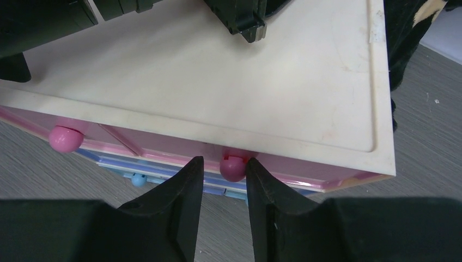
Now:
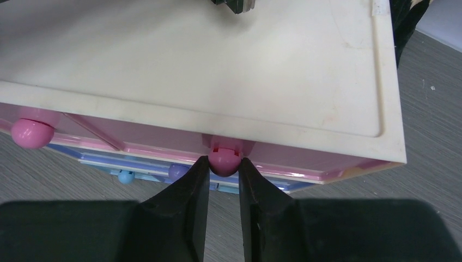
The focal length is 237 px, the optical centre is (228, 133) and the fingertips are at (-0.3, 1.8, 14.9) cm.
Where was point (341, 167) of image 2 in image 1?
[340, 177]
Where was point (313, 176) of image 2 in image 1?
[315, 184]
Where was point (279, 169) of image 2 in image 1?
[284, 177]
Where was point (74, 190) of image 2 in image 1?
[89, 190]
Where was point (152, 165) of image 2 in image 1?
[163, 170]
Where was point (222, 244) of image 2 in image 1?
[227, 248]
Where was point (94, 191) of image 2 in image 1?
[108, 192]
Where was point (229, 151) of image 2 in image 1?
[238, 159]
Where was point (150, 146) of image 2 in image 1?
[166, 152]
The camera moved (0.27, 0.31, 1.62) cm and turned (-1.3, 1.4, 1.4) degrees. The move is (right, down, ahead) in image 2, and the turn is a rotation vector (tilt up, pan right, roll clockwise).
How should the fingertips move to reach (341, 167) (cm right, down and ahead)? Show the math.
Same point in image 1: (340, 177)
Lens distortion: small
With the camera's turn undone = (340, 177) rotated by (1.3, -1.4, -1.4) degrees = (334, 168)
Disparity in x = 334 - 341 = -7 px, too small to triangulate
Depth by eye ≈ 13.7 cm
Right of the camera = (x - centre x) × depth / focal length = (341 - 228) × 13.7 / 237 = 6.5 cm
Down from the camera = (y - centre y) × depth / focal length = (167 - 133) × 13.7 / 237 = 2.0 cm
Offset = (right, down, depth) - fingertips = (6.5, 2.0, 13.7) - (-0.3, 1.8, 14.9) = (6.8, 0.2, -1.2) cm
Between the fingers? no
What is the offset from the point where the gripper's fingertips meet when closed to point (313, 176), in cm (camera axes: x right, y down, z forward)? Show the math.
Same point in image 1: (315, 184)
Lens distortion: small
With the camera's turn undone = (315, 184) rotated by (1.3, -1.4, -1.4) degrees = (309, 176)
Disparity in x = 309 - 313 = -4 px, too small to triangulate
Depth by eye ≈ 16.9 cm
Right of the camera = (x - centre x) × depth / focal length = (313 - 228) × 16.9 / 237 = 6.1 cm
Down from the camera = (y - centre y) × depth / focal length = (176 - 133) × 16.9 / 237 = 3.1 cm
Offset = (right, down, depth) - fingertips = (6.1, 3.1, 16.9) - (-0.3, 1.8, 14.9) = (6.4, 1.3, 2.0) cm
Between the fingers? no
